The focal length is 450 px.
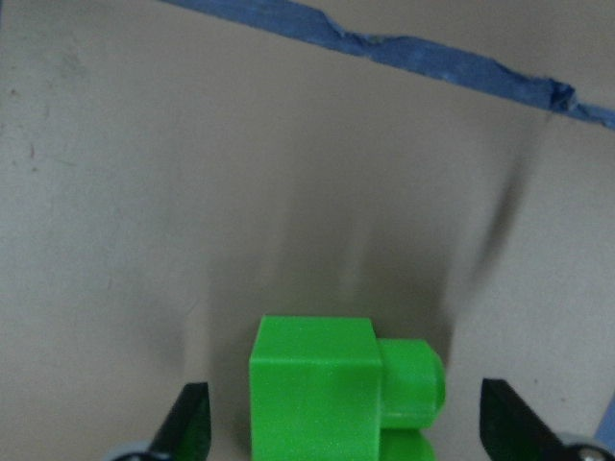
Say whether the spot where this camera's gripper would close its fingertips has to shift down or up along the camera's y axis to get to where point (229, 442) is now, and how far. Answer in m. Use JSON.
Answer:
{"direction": "down", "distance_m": 0.022}

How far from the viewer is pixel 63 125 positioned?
144 millimetres

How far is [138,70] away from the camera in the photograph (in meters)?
0.140

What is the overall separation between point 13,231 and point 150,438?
3.53 inches

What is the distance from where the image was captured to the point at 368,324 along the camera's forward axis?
0.488 ft

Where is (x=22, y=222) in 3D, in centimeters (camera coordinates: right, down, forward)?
(-9.8, -0.3, 15.2)

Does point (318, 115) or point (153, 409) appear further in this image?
point (153, 409)

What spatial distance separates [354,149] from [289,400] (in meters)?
0.078

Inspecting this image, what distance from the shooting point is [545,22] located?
0.133m

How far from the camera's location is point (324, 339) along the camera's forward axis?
13.7 cm

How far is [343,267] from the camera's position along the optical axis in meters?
0.152

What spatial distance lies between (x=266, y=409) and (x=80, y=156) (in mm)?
100

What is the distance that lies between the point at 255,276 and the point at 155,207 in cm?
4.0

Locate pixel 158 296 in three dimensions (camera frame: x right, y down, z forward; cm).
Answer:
(-5.3, 2.3, 15.6)

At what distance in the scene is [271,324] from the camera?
148 mm

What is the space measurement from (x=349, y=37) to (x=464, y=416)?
0.136 metres

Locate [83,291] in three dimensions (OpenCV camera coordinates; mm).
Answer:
(-79, 21, 156)

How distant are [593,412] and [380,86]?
138 mm

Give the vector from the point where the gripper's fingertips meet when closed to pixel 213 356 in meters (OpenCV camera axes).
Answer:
(-0.046, -0.012, 0.000)

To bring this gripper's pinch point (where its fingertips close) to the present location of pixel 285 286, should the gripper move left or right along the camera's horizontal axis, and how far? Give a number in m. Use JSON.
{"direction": "left", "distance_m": 0.020}

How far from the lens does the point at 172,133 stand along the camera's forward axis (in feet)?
0.472

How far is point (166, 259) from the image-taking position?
15.3cm

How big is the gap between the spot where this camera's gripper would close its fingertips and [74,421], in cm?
10.2
